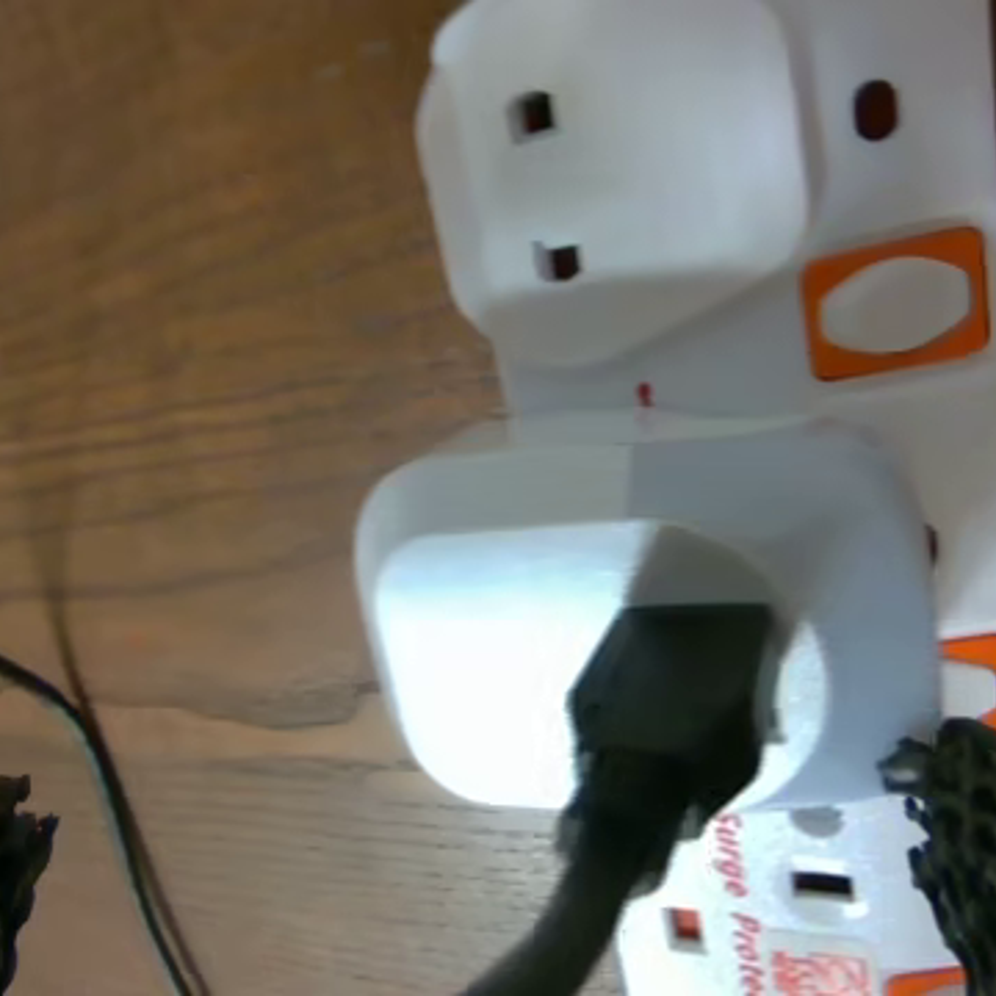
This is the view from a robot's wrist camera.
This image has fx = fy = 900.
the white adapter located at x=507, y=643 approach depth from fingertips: 17 millimeters.
